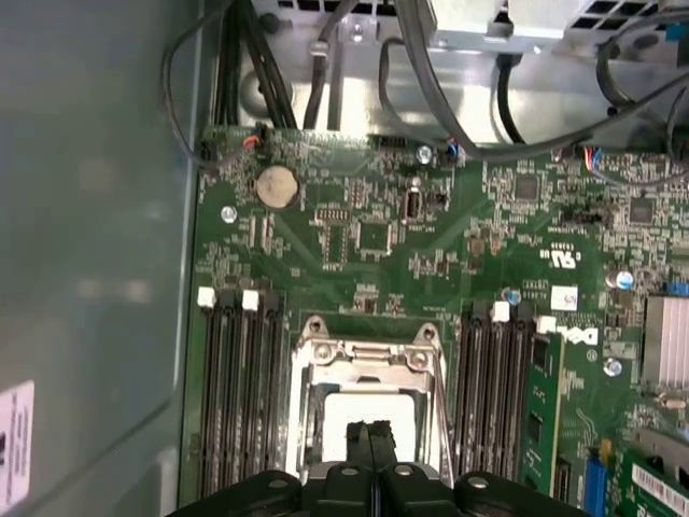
The spot at pixel x=433, y=25 vs the spot at pixel x=367, y=266: is the first one nearer the camera? Yes or no? -> yes
Distance between the spot at pixel x=374, y=82 and the spot at pixel x=433, y=25 please
Report lengths in inches. -> 3.8 inches
How long would a straight line from the spot at pixel x=128, y=134 to the spot at pixel x=142, y=107 be? Report lengths in inches. -> 0.6 inches
Find the depth of the spot at pixel x=142, y=107. Report lengths in inches. -> 6.2 inches
Tell me the distance from the camera to the spot at pixel x=128, y=134. Report lengths in inches. -> 5.9 inches
Is the spot at pixel x=521, y=499 farther from the camera than the spot at pixel x=374, y=82, or is it the other way around? -> the spot at pixel x=374, y=82
Taking 18 inches as the threshold, is the spot at pixel x=593, y=393 beyond it from the camera? Yes or no? -> no
